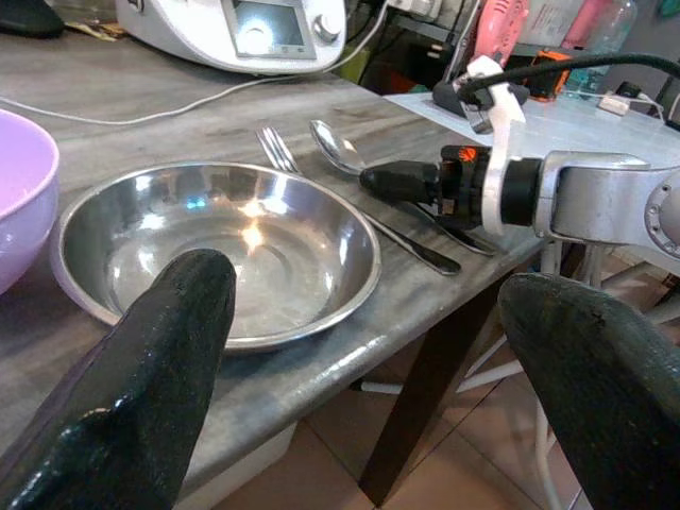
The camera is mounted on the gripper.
Where in the image do you see the steel dish, and how far from the camera (in centimetres)? (Use "absent" if it's out of view.) (x=272, y=266), 25.4 cm
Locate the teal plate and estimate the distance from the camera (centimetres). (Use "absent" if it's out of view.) absent
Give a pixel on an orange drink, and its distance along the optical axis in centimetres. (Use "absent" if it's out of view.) absent
